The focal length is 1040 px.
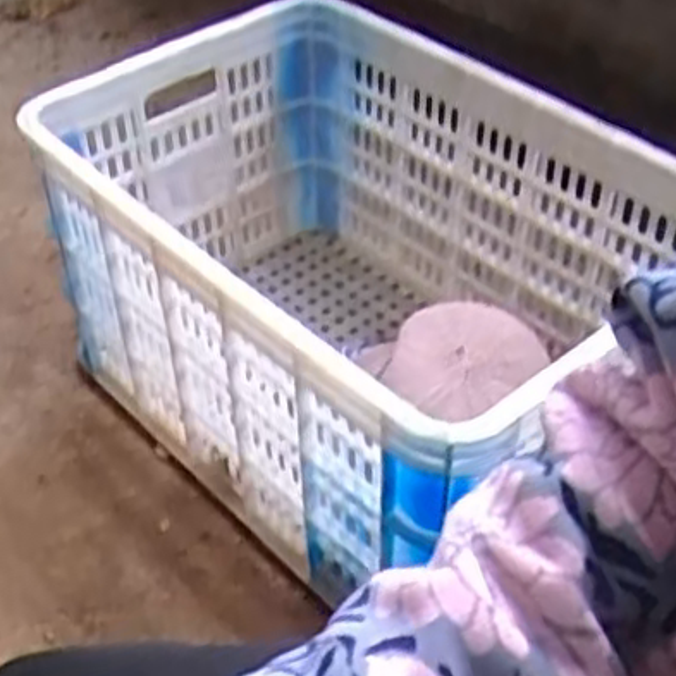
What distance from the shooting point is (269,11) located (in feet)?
3.258

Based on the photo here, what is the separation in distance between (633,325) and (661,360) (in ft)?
0.086

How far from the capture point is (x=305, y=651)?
1.191 ft

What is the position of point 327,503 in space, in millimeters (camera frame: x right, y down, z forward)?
(-8, 123, 778)

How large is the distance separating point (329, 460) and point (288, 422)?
0.161 feet

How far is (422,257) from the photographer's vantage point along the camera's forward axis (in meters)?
1.090

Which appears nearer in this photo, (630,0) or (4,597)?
(4,597)

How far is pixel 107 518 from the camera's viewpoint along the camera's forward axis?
90.2 centimetres

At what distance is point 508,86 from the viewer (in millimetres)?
843

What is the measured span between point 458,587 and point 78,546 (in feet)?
1.968

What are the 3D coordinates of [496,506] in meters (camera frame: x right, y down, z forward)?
(0.058, 0.061, 0.383)

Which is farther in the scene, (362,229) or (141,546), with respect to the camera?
(362,229)

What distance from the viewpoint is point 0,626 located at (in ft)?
2.707

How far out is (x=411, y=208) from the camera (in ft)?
3.499

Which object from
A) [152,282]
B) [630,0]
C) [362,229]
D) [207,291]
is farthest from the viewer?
[630,0]

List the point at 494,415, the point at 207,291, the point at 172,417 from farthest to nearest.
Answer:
the point at 172,417 > the point at 207,291 > the point at 494,415

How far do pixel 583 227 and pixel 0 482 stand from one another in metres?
0.559

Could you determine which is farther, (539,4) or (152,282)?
(539,4)

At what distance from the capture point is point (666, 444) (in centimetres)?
35.5

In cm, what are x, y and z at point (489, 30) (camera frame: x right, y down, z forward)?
(22.8, -46.5, 156.8)

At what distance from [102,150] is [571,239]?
432 millimetres

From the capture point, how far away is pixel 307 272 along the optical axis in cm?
114.6

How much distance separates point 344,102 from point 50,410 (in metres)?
0.426
